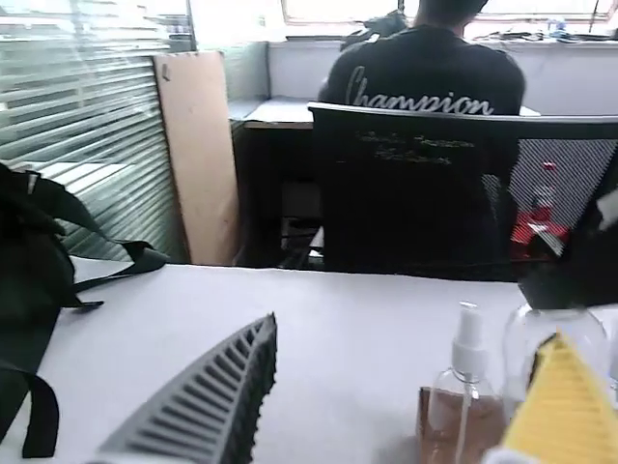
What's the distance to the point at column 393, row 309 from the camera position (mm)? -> 523 millimetres from the camera.
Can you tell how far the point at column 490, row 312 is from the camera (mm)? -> Maybe 518 millimetres.
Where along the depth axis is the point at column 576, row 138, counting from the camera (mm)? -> Maybe 600 millimetres.
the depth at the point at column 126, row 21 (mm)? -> Roughly 942 millimetres.
